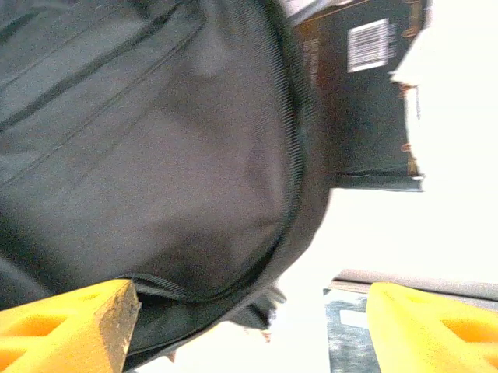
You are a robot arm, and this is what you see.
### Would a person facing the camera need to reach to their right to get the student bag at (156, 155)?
yes

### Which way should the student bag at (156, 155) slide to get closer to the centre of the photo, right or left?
right

